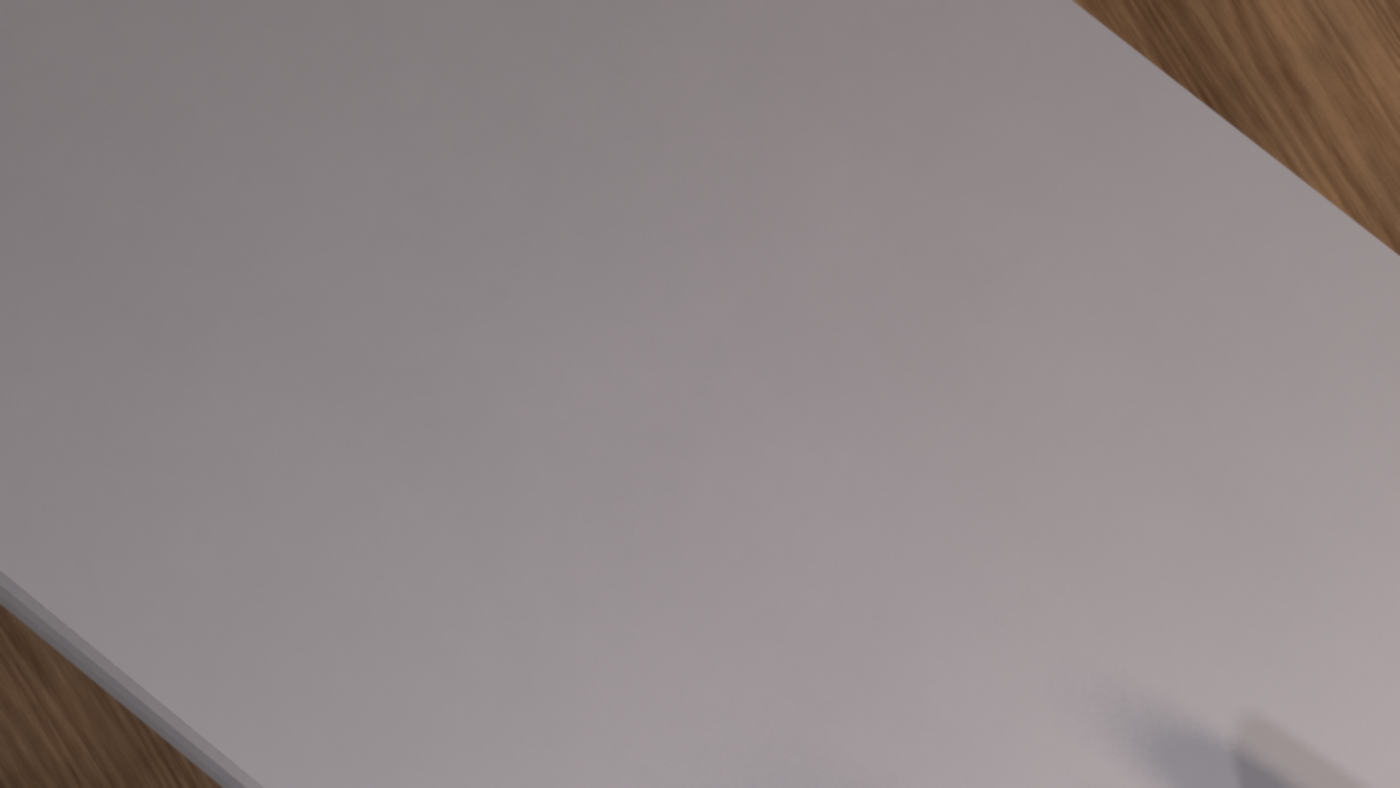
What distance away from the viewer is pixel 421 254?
0.976 metres

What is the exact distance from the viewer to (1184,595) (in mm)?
964

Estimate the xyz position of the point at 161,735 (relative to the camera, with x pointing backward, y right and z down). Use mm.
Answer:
(-1472, -164, 104)

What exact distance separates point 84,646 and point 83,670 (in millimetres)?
345

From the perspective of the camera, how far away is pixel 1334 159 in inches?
59.40

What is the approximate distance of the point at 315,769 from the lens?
95.8 cm

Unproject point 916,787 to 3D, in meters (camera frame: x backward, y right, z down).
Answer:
(-0.957, 0.043, 0.078)

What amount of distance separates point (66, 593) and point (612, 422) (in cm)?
11.4

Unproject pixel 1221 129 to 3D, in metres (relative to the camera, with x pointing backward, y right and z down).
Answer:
(-0.980, 0.106, -0.054)

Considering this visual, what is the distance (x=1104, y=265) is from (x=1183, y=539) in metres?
0.058

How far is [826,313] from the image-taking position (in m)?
0.974

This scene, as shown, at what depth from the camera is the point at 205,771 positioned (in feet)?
4.821

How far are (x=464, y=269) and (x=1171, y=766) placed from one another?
173 millimetres

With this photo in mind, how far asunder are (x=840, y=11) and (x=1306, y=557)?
0.476ft

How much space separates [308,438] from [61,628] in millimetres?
185

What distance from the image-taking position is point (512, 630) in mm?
963

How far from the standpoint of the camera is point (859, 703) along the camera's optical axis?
96.0 centimetres

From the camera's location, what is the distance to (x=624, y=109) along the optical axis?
98.1cm
